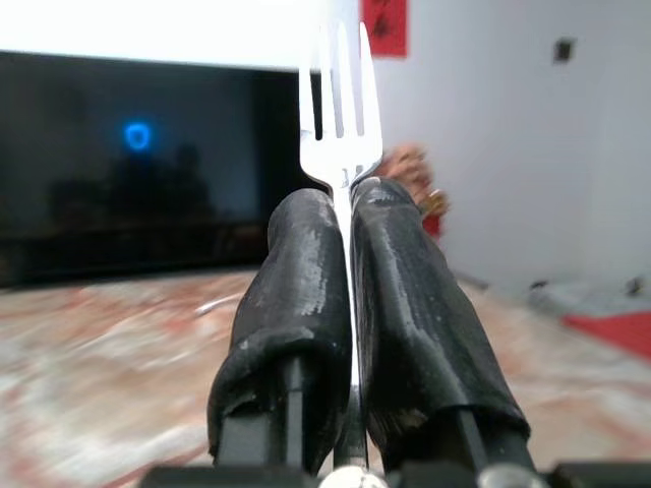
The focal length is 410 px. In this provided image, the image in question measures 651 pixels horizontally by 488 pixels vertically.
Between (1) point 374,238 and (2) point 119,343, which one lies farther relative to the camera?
(2) point 119,343

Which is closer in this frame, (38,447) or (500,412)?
(500,412)

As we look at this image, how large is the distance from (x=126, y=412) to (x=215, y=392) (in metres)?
0.36

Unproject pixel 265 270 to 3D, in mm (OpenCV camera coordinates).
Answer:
(-10, 5, 70)

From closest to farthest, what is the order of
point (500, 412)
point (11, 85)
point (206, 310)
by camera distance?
point (500, 412), point (206, 310), point (11, 85)

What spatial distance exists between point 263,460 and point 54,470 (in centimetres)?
32.4

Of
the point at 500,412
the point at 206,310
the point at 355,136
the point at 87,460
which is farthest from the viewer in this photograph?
the point at 206,310

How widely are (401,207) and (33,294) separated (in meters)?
0.84

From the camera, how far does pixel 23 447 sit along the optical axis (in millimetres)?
315

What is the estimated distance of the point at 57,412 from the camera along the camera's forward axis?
1.178 feet

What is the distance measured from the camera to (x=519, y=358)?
19.09 inches

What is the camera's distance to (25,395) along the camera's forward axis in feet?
1.26

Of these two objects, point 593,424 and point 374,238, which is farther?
point 593,424

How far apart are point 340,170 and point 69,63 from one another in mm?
1061

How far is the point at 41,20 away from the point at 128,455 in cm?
106.3

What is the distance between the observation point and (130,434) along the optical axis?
330 millimetres

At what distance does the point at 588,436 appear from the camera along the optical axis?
34.6 centimetres

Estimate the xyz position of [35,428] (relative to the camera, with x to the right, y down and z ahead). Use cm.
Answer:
(-23.9, 15.5, 33.7)

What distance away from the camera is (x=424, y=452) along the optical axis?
0.07 m

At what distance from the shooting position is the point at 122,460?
0.30m

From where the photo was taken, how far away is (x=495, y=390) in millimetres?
66

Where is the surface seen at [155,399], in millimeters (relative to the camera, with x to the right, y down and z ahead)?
(-160, 148, 382)

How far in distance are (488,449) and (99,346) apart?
0.52 m
